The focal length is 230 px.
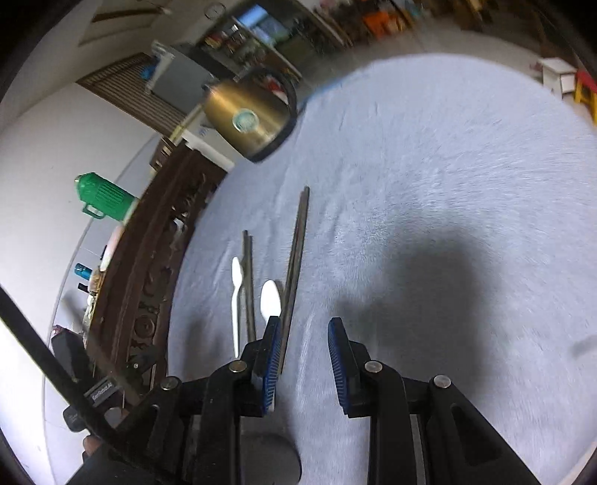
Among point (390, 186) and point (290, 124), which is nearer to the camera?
point (390, 186)

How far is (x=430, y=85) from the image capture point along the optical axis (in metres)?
0.232

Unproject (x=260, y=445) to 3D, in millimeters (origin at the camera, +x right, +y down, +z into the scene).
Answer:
(-44, 191, 182)

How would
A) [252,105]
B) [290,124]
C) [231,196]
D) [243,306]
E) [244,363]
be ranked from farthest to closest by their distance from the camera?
1. [231,196]
2. [290,124]
3. [252,105]
4. [243,306]
5. [244,363]

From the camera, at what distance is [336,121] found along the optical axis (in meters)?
0.354

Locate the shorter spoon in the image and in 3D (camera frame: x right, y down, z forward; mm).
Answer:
(270, 300), at (-37, 43, 260)

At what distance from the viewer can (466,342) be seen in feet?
0.398

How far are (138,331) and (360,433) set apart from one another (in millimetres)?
550

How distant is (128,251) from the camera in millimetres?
484

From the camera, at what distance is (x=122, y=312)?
1.396ft

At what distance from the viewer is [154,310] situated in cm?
50.6

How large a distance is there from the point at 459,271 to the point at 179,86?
3.087m

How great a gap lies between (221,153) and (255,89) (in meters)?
1.306

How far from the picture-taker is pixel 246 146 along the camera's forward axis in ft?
1.487

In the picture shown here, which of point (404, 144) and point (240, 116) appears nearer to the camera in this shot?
point (404, 144)

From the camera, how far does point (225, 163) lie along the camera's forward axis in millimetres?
1562

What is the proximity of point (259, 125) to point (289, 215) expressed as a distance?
257mm

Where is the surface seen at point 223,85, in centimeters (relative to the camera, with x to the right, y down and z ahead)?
(-16.9, -38.3, 36.1)
